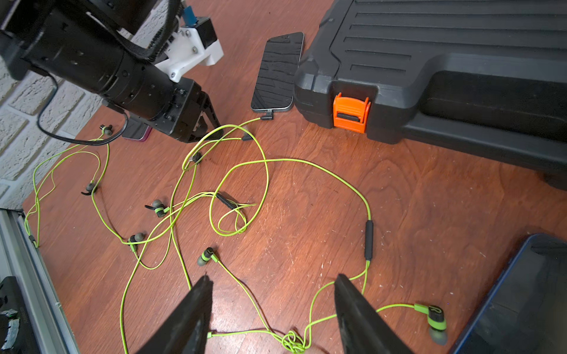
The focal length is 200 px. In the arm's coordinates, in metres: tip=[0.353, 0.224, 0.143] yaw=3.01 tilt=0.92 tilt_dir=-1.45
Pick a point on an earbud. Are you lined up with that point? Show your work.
Earbud: pixel (434, 311)
Where the gripper would land if it went straight down: (314, 276)
Offset right in the picture ≈ 0.097 m
Offset up in the picture ≈ -0.022 m
Picture right, in the arm's axes = (cos(yaw), sin(yaw)) = (cos(3.01), sin(3.01)) = (-0.991, 0.131)
Picture up, in the arm's axes = (-sin(yaw), cos(yaw)) = (-0.131, -0.991)
Move = offset right * picture right + offset up * picture up = 0.097 * (-0.991, 0.131) + (-0.022) * (-0.131, -0.991) = (-0.093, 0.035) m
Target = tip + move = (0.353, 0.224) + (-0.093, 0.035) = (0.260, 0.259) m
Length of the move = sqrt((-0.093)^2 + 0.035^2) = 0.099 m
Lined up (within 0.02 m)? 0.099 >= 0.02, so no
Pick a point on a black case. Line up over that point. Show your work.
Black case: pixel (457, 68)
Where the gripper would land if it went straight down: (314, 276)
Offset right in the picture ≈ 0.138 m
Offset up in the picture ≈ 0.147 m
Picture right, in the arm's axes = (cos(yaw), sin(yaw)) = (cos(3.01), sin(3.01)) = (-0.991, 0.131)
Picture up, in the arm's axes = (-sin(yaw), cos(yaw)) = (-0.131, -0.991)
Move = offset right * picture right + offset up * picture up = 0.138 * (-0.991, 0.131) + 0.147 * (-0.131, -0.991) = (-0.156, -0.128) m
Target = tip + move = (0.353, 0.224) + (-0.156, -0.128) = (0.197, 0.096) m
Length of the move = sqrt((-0.156)^2 + (-0.128)^2) = 0.202 m
Lined up before moving (within 0.02 m)? 0.202 >= 0.02, so no
